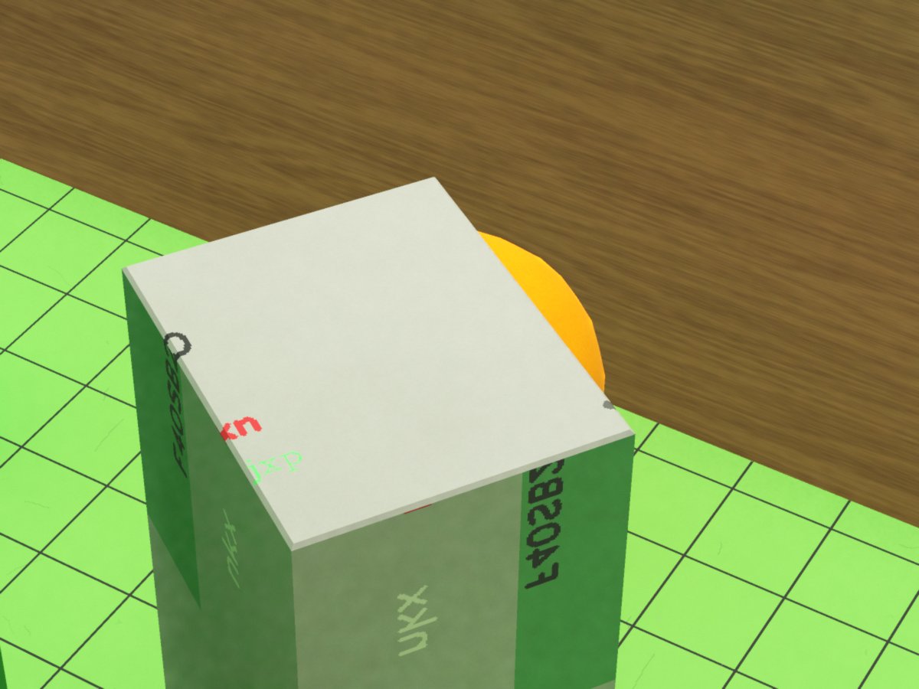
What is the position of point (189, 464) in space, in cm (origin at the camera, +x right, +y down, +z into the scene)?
(-5.2, 2.3, 47.7)

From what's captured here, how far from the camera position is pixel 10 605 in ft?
1.97

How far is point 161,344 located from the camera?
46.9 cm

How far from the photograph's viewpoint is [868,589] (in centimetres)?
60.7

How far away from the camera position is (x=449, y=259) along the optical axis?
0.48 metres

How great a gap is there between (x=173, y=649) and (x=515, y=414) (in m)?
0.13

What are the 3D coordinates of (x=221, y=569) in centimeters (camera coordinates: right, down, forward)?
(-4.6, 4.4, 47.9)

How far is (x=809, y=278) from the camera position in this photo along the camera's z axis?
77.2 centimetres

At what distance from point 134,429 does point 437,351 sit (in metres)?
0.20

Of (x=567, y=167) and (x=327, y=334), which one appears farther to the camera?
(x=567, y=167)

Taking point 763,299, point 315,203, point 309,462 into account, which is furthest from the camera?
point 315,203

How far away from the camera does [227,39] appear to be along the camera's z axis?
84.8cm

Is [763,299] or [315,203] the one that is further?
[315,203]

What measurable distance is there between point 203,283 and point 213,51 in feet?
1.28

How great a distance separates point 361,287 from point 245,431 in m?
0.04

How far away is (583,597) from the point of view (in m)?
0.47

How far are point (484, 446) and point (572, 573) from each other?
3.7 cm

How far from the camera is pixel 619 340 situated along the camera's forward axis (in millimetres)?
833

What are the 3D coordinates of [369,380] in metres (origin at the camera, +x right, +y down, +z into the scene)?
(-0.017, 0.007, 0.457)

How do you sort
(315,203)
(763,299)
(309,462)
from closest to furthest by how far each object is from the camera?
(309,462), (763,299), (315,203)

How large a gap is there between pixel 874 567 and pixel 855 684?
39 mm

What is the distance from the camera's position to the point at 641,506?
0.63 m
